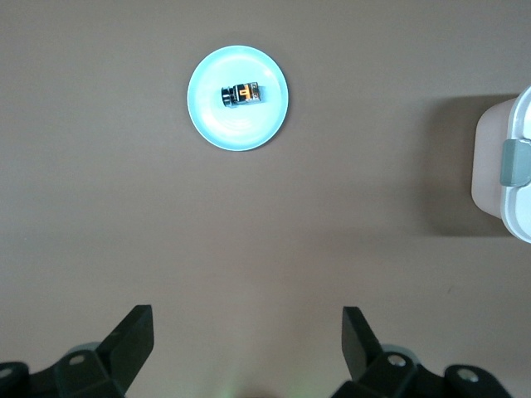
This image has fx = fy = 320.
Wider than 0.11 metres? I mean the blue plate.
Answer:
yes
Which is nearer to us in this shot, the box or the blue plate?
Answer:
Comparing the box and the blue plate, the smaller distance from the camera belongs to the box.
